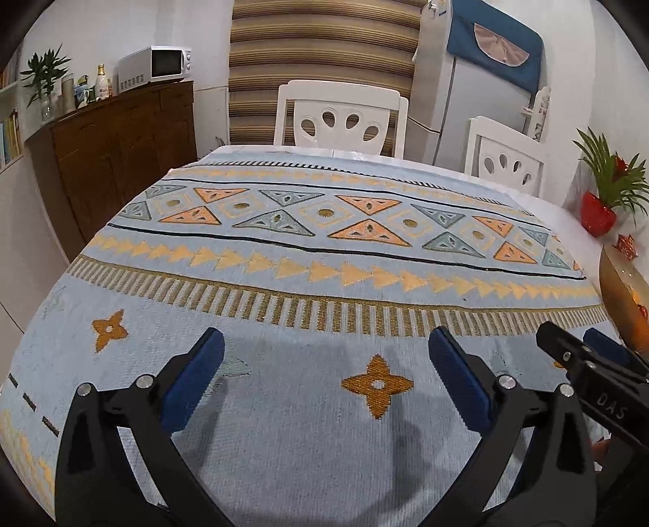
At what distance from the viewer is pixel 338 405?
127mm

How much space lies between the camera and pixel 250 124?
1587mm

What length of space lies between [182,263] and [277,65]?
5.706 feet

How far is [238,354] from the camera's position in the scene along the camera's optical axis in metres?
0.145

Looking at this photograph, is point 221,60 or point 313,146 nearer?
point 313,146

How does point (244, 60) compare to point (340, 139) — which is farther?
point (244, 60)

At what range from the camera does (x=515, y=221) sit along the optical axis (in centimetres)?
32.5

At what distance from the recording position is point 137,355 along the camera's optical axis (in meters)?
0.127

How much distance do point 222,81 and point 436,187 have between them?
1.776 metres

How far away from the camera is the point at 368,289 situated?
200 mm

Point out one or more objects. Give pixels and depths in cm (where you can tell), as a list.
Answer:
- microwave [156, 65]
- brown sideboard [122, 154]: 84.1 cm

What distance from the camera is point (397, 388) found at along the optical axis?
0.445 feet

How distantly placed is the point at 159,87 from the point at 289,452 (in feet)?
5.363

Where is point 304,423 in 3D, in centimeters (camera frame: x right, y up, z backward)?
(-1.1, -9.0, -11.7)

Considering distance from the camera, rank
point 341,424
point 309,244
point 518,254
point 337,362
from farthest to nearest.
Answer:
point 518,254, point 309,244, point 337,362, point 341,424

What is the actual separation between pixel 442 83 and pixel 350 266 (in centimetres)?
112.2

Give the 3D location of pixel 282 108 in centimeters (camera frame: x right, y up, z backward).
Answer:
(-11.6, 42.4, -60.0)

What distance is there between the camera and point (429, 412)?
12.3 cm
